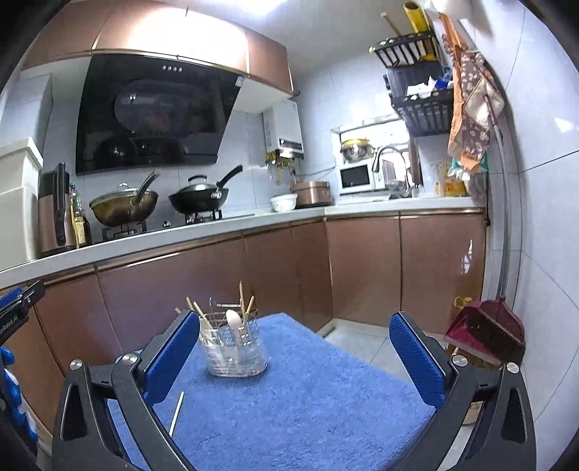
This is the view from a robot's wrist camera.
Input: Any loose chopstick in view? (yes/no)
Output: Yes
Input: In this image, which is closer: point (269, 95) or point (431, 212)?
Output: Point (431, 212)
